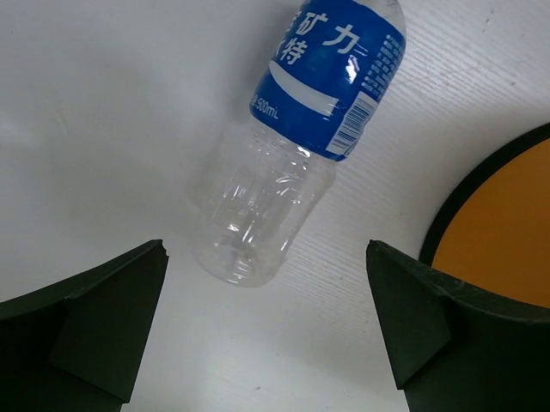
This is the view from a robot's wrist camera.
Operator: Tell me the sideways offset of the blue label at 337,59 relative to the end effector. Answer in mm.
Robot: Right by 34 mm
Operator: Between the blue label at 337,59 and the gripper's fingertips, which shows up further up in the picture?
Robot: The blue label at 337,59
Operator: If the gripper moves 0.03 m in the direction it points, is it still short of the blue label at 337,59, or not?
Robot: Yes
